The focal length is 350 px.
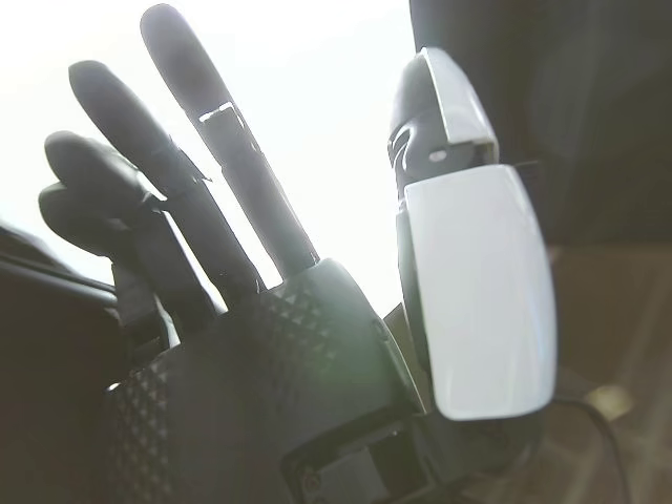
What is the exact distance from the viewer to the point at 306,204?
19.03 inches

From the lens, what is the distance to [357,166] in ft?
1.683

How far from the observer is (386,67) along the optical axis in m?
0.471

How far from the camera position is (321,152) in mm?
466

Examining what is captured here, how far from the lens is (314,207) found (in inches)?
19.38

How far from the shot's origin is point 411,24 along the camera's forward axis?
0.464 metres

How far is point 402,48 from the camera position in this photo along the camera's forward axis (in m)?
0.473

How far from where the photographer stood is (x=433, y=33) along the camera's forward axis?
491mm
